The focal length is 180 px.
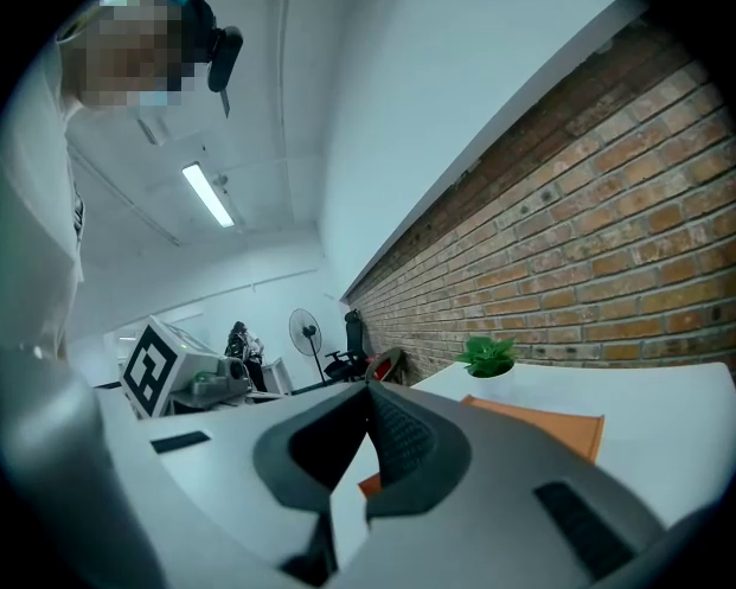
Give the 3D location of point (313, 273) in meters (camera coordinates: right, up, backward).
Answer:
(-1.028, 0.403, -3.285)

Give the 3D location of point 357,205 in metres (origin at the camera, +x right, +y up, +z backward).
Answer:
(-0.083, 0.698, -1.319)

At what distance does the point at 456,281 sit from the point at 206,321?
12.513ft

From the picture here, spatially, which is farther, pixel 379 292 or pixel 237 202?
pixel 237 202

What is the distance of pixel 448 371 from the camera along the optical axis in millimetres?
606

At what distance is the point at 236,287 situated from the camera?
283.2cm

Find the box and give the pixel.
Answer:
[543, 427]

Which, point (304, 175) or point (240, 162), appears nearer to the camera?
point (240, 162)

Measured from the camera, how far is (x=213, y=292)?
8.819 feet

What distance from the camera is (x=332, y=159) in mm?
1575

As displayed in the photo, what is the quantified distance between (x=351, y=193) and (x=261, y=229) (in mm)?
2669

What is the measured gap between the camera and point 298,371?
290.1 centimetres

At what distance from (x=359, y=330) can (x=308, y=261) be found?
1765 millimetres

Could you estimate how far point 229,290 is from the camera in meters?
2.782

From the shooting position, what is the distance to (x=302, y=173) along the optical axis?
84.16 inches

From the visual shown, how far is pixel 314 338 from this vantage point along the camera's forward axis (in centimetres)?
297.8

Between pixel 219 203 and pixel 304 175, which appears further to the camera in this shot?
pixel 304 175

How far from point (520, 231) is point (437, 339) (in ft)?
2.474
